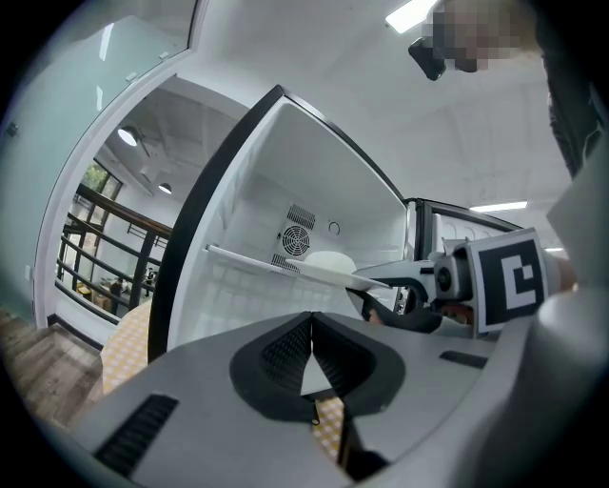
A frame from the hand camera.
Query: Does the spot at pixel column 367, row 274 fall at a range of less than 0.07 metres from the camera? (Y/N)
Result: N
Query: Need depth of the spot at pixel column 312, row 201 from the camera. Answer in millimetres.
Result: 412 millimetres
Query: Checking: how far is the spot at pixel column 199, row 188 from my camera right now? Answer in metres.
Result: 0.110 metres
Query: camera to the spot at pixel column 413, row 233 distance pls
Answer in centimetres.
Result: 30.9 centimetres
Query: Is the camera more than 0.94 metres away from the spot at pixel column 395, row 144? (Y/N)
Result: Y
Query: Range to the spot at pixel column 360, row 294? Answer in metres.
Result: 0.166 metres
